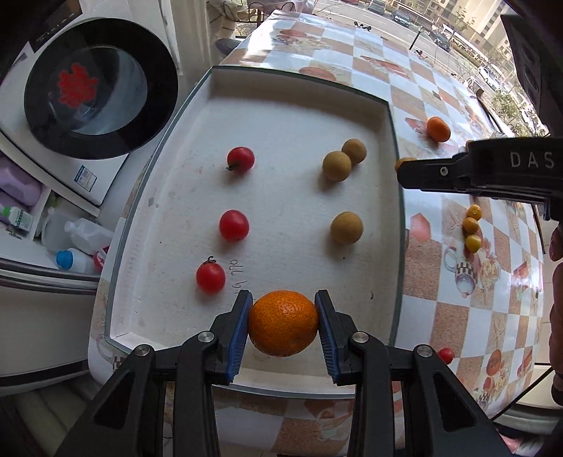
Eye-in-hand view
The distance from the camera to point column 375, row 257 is 7.0 in.
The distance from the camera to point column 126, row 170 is 29.3 in.
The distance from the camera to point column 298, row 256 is 6.7 in.
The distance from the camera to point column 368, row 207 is 7.5 in.
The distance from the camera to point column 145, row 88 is 14.0 in.
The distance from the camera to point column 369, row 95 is 7.6 in.
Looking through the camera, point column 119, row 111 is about 16.9 in away.
